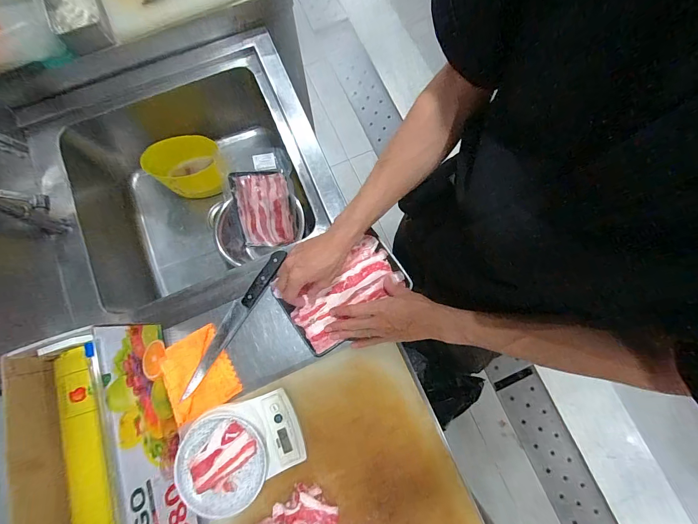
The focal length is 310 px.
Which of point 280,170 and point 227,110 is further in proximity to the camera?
point 227,110

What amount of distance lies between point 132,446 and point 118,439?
0.076 feet

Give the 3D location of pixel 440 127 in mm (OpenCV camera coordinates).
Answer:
(119, -176, 411)

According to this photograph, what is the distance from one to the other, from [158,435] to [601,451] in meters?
1.603

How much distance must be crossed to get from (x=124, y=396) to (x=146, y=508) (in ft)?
0.503

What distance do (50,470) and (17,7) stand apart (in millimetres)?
996

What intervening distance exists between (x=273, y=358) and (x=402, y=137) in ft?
1.422

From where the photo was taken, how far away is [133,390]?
47.4 centimetres

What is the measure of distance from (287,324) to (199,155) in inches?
24.13

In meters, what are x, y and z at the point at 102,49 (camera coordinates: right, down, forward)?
(-0.566, -0.487, 0.719)

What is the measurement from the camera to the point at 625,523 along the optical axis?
4.032 feet

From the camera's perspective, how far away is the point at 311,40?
5.333ft

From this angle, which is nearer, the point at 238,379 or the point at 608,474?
the point at 238,379

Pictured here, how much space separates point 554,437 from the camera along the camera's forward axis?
1262 mm

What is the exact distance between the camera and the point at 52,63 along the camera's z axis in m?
0.702

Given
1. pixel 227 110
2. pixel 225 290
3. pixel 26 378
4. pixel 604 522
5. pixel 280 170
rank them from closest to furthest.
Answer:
pixel 26 378
pixel 225 290
pixel 280 170
pixel 227 110
pixel 604 522

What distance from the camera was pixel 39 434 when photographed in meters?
0.458

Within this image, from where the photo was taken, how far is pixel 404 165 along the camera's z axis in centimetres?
43.4

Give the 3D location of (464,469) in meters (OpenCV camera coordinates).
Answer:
(0.449, 0.810, 1.228)

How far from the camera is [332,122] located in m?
1.546

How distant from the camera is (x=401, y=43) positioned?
5.396 ft

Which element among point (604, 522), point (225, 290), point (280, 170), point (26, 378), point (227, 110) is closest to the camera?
point (26, 378)

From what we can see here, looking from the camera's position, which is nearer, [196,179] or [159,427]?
[159,427]
